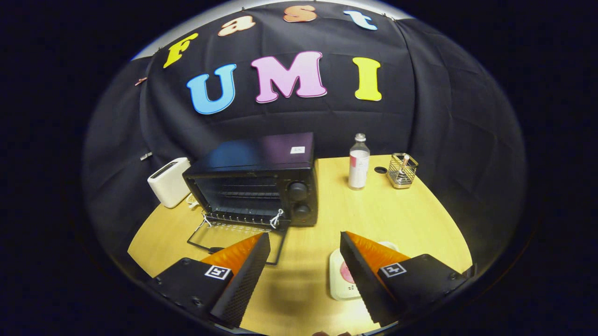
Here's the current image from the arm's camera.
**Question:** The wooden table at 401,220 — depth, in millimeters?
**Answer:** 328 millimeters

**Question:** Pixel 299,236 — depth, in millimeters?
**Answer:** 348 millimeters

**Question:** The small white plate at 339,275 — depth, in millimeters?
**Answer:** 234 millimeters

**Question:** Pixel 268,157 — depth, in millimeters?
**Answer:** 325 millimeters

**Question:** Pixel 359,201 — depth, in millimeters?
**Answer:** 426 millimeters

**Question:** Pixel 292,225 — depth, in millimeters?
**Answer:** 384 millimeters

